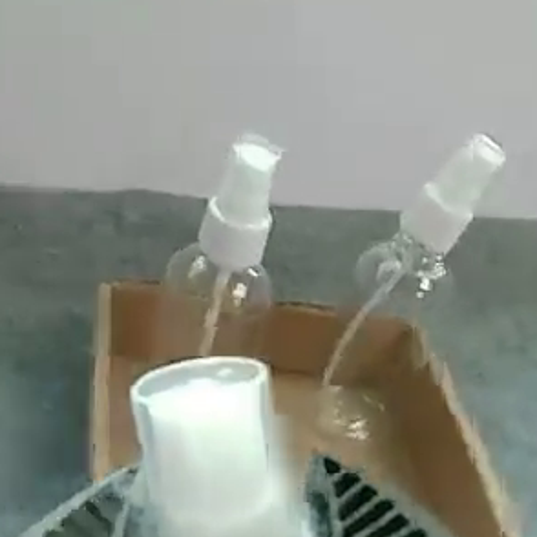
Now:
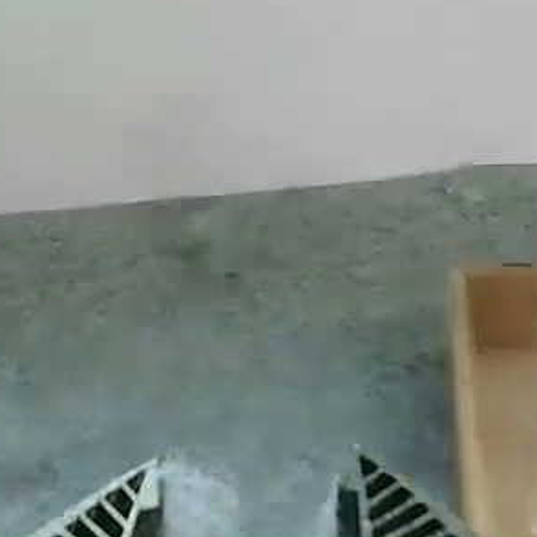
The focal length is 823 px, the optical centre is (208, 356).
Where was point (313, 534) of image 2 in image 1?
out of view
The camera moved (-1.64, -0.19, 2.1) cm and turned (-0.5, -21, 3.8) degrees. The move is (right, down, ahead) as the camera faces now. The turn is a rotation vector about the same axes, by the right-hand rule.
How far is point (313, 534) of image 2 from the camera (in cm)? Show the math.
Same point in image 1: out of view, so can't triangulate
Estimated depth ≈ 30.1 cm
